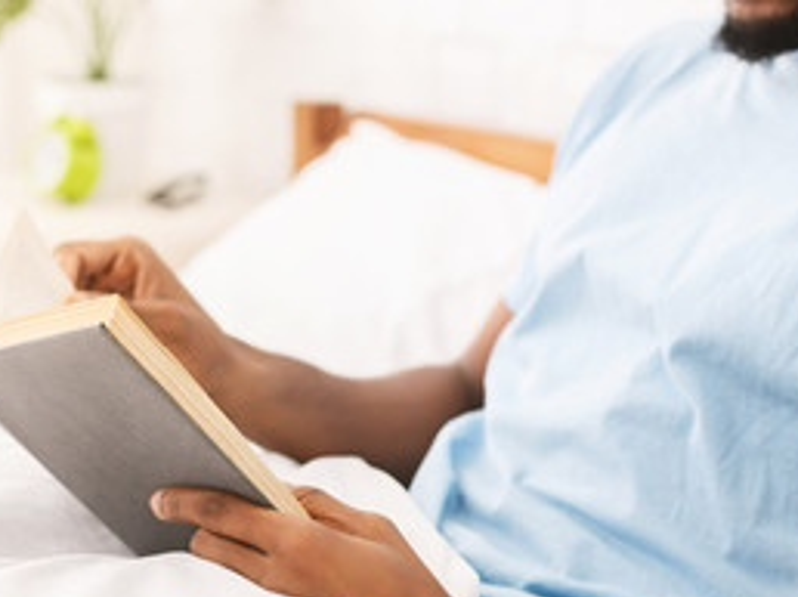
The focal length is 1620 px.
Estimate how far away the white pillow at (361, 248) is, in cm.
152.9
